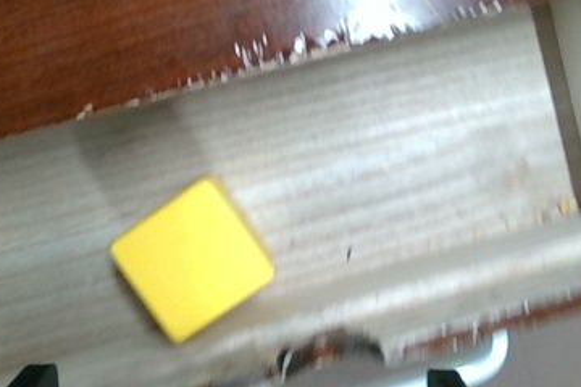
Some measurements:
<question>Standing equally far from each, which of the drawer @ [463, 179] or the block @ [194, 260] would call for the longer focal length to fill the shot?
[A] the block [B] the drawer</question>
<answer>A</answer>
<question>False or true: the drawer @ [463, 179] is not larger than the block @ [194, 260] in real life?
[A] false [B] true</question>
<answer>A</answer>
